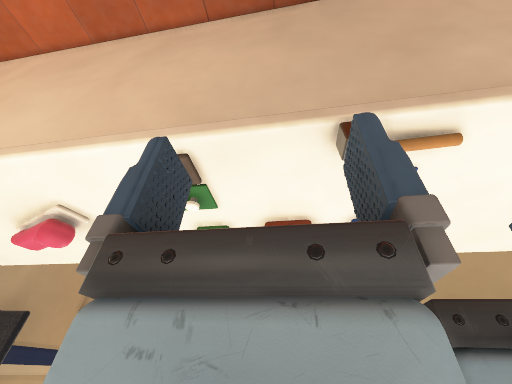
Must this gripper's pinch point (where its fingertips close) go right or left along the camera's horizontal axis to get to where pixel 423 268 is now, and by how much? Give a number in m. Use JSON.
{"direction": "right", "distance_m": 0.038}

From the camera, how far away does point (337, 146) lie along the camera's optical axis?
1.310ft

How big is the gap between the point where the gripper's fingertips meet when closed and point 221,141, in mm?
310

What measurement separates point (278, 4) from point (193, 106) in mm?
767

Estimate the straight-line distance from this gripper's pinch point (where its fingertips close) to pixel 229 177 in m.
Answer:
0.377

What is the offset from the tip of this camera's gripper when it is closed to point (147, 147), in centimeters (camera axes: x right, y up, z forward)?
(-5.8, 0.1, -1.2)

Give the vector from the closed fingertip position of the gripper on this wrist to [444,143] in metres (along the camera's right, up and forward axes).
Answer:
(0.312, 0.059, 0.250)

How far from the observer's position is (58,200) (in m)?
0.598

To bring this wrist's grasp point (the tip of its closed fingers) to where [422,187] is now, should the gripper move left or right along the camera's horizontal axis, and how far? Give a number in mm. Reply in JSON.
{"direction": "right", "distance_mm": 54}

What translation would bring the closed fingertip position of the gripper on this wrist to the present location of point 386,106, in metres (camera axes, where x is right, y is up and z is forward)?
(0.212, 0.118, 0.243)

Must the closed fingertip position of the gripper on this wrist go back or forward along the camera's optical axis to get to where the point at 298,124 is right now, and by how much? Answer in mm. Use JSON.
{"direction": "forward", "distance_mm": 260}

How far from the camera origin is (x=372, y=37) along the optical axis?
658mm

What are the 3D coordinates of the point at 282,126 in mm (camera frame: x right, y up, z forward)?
(46, 113, 394)

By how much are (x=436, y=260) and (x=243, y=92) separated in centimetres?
59.3

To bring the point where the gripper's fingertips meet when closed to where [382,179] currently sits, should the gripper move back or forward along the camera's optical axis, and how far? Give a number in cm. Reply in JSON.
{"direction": "back", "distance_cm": 4.8}

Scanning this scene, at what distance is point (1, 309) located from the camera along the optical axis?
6.266ft

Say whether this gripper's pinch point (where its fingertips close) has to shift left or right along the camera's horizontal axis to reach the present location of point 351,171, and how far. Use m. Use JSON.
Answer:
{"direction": "right", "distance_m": 0.046}

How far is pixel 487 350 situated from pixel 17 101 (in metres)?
1.247

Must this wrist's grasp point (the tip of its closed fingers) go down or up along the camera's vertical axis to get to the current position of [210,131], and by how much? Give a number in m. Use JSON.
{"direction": "up", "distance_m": 0.088}

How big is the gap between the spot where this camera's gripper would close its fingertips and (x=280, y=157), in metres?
0.326
